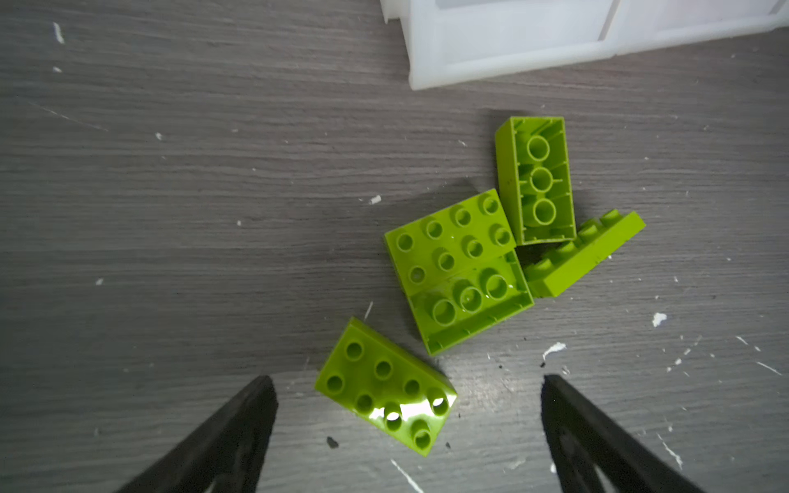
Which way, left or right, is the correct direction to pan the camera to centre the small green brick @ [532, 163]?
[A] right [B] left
A
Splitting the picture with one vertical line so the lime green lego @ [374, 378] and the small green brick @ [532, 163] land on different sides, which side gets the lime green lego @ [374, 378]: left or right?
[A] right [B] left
B
